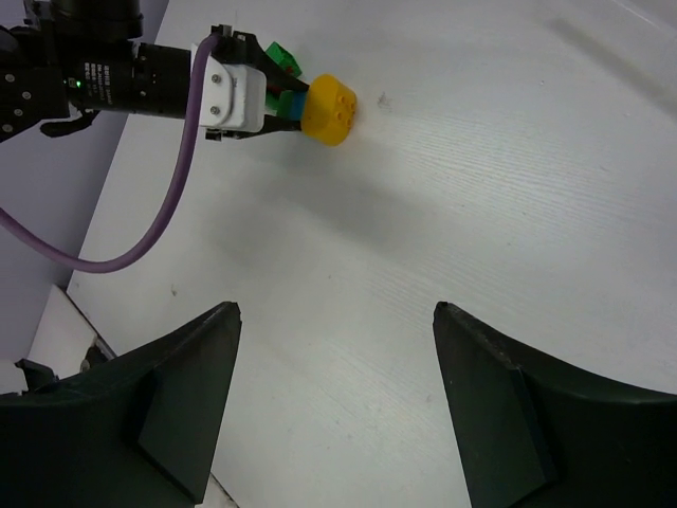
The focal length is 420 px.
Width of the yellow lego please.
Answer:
5.1 cm
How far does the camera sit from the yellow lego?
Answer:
40.1 cm
